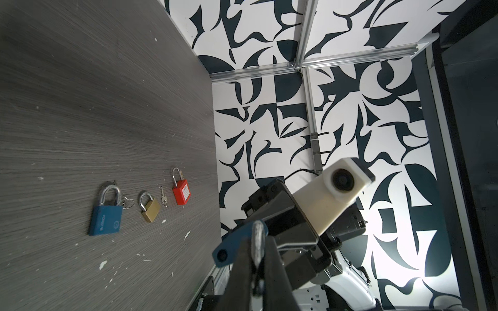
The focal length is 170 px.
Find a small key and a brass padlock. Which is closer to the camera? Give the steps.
Small key: pixel (163, 199), depth ≈ 37.7 cm
Brass padlock: pixel (151, 209), depth ≈ 32.8 cm
Depths: 32.8 < 37.7
Answer: brass padlock
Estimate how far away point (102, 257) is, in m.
0.239
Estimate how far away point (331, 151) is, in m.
0.785
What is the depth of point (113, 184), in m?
0.259
